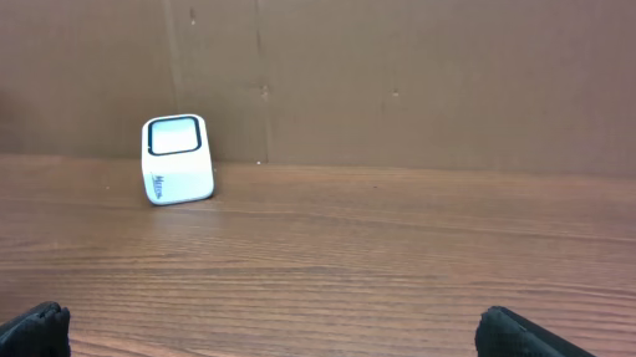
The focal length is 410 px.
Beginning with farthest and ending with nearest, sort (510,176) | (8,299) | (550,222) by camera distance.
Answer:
(510,176), (550,222), (8,299)

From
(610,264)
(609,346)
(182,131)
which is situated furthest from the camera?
(182,131)

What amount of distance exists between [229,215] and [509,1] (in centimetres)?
44.3

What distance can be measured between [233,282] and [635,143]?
1.839 feet

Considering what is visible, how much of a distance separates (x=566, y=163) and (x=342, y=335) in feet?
1.48

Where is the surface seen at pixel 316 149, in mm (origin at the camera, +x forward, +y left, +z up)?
(640, 4, 45)

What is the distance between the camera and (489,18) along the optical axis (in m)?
0.53

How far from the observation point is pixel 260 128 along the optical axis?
63.9cm

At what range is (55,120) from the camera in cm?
68.7

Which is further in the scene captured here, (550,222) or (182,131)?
(182,131)

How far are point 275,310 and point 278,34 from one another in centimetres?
39.1

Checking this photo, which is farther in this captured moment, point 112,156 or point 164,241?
point 112,156

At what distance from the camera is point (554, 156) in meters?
0.60

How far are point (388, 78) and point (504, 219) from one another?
0.24 metres

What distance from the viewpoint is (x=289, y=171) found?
0.63m

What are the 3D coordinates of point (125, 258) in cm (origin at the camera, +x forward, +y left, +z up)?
(42.6, 21.2, -8.7)

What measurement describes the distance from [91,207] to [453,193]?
0.49m

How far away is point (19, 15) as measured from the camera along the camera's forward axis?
2.017 feet

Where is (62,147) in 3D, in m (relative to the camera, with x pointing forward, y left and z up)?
(0.708, 0.473, 0.058)

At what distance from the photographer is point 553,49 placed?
0.54 m

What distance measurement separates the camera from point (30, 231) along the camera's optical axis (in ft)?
1.55

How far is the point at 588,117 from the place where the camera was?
0.57 meters
